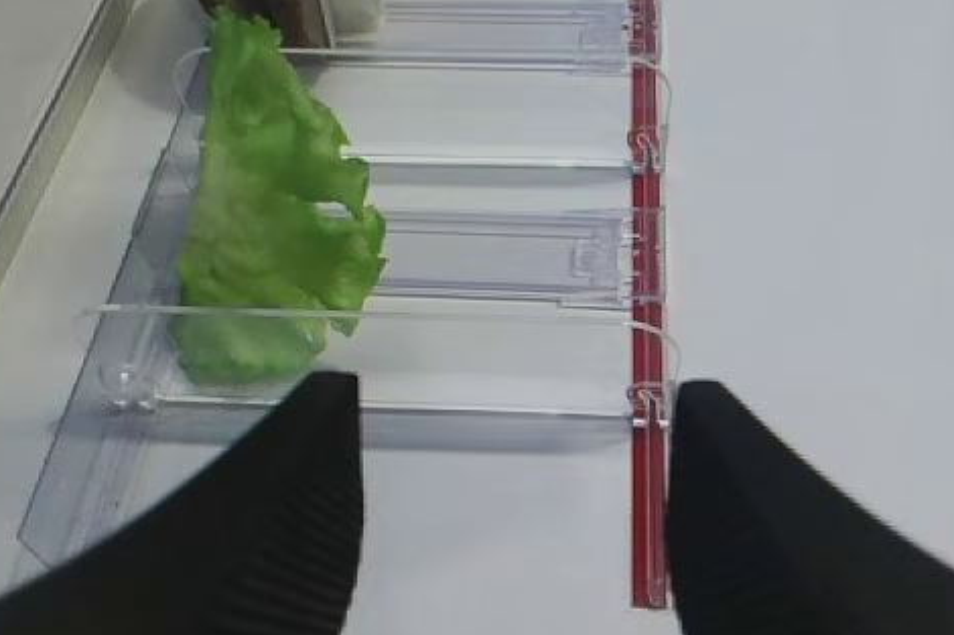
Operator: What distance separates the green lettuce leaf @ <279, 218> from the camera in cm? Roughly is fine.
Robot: 29
